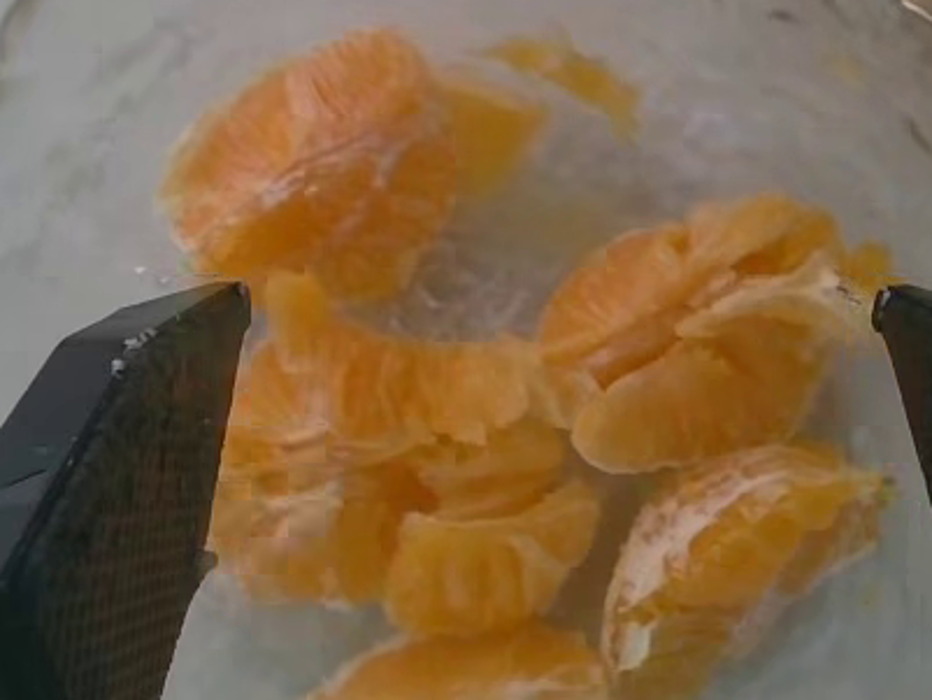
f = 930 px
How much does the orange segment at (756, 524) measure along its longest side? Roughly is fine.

From one end to the other, the orange segment at (756, 524) is roughly 0.05 metres.

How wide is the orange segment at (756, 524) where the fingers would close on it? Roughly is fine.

The breadth of the orange segment at (756, 524) is about 0.03 metres.

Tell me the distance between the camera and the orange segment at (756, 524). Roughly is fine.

In camera coordinates, the orange segment at (756, 524) has a depth of 0.14 metres.

